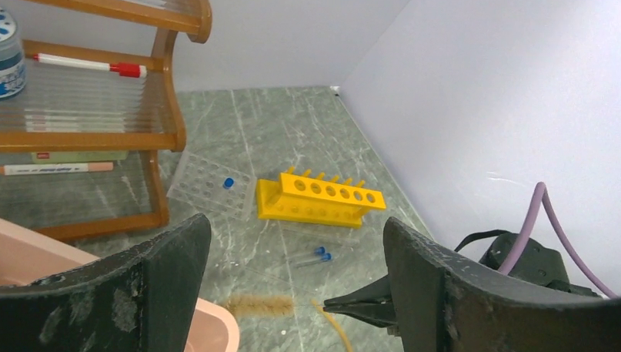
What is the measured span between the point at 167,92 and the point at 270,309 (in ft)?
1.15

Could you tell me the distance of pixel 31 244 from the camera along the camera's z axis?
0.28 metres

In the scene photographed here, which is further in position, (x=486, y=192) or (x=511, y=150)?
(x=486, y=192)

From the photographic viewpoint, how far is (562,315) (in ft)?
0.15

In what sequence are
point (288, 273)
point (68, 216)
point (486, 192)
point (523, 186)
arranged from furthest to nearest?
point (486, 192) → point (523, 186) → point (288, 273) → point (68, 216)

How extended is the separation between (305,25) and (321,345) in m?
0.60

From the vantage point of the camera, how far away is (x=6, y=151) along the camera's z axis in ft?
1.00

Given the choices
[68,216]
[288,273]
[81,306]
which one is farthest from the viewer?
[288,273]

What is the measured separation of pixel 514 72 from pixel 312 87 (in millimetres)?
474

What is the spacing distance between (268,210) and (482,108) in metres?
0.53

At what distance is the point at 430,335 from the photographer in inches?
3.54

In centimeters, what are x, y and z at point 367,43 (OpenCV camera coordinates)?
(14.9, -34.6, 87.2)

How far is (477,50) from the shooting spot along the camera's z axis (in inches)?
28.61

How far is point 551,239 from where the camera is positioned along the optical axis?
700mm

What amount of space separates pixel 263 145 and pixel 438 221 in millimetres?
506

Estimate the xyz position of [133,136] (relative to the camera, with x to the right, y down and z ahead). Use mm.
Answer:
(-200, -44, 374)

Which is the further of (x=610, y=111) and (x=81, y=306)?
(x=610, y=111)

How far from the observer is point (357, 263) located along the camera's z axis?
0.66 metres

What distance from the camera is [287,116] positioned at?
2.581ft

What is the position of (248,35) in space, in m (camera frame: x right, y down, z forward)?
(-0.118, -0.265, 0.627)

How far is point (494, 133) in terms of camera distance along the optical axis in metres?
0.74

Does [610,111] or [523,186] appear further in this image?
[523,186]

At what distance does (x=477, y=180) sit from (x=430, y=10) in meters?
0.41
